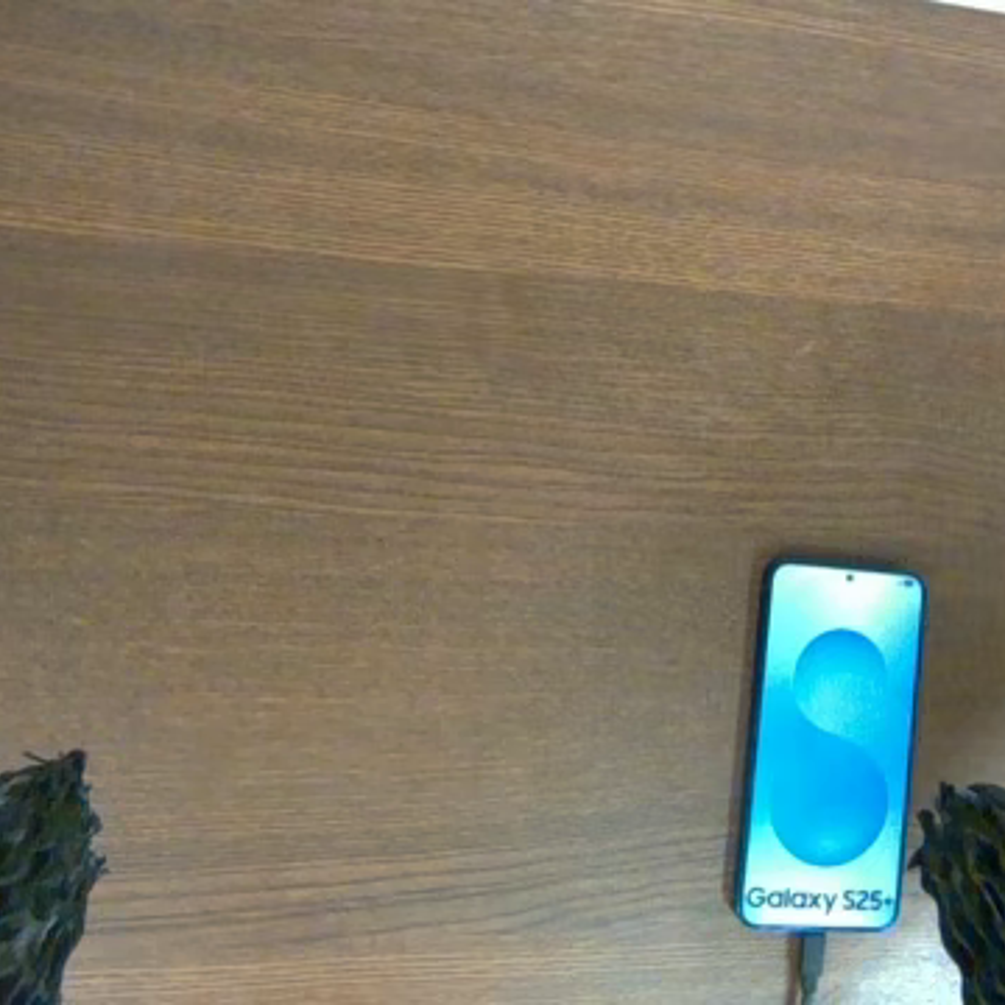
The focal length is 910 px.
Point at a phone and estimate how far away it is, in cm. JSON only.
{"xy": [841, 623], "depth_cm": 39.7}
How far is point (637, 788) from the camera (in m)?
0.39
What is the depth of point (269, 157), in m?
0.36
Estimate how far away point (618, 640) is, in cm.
38.6
